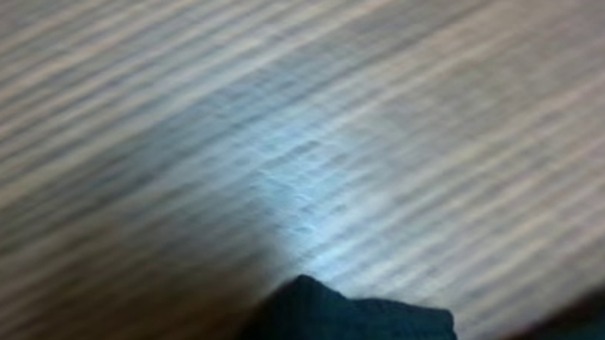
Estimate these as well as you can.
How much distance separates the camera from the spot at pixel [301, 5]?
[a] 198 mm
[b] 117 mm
[b] 117 mm

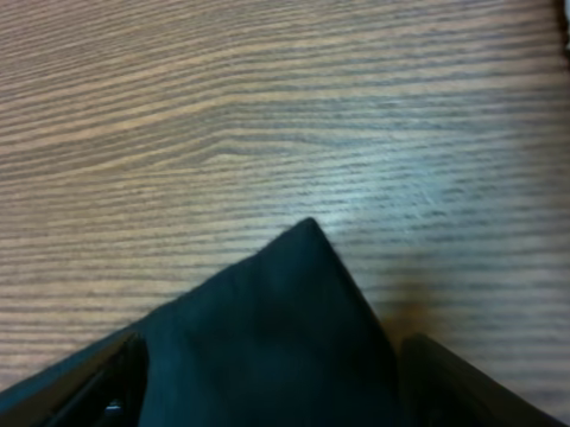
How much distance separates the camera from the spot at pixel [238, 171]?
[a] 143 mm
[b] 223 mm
[a] 143 mm

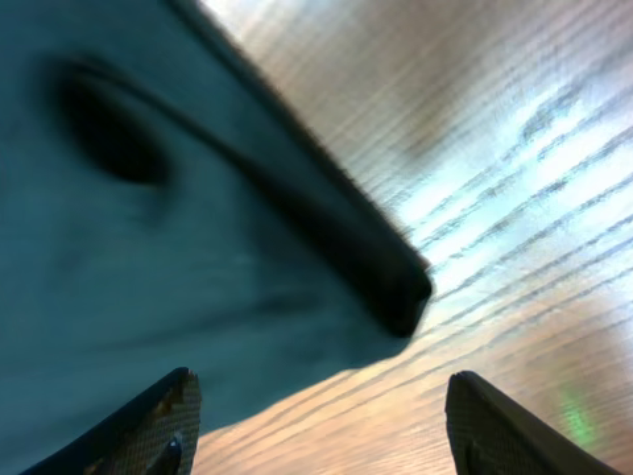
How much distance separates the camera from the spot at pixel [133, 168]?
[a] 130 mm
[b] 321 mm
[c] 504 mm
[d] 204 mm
[a] 130 mm

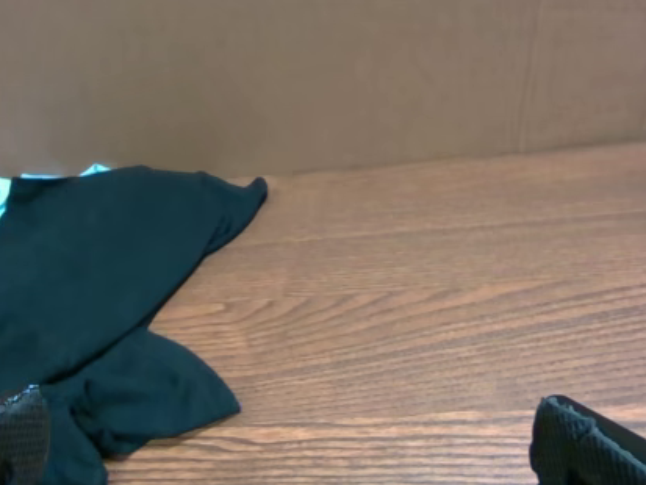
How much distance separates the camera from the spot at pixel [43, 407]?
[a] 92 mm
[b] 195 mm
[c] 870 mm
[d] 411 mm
[a] 92 mm

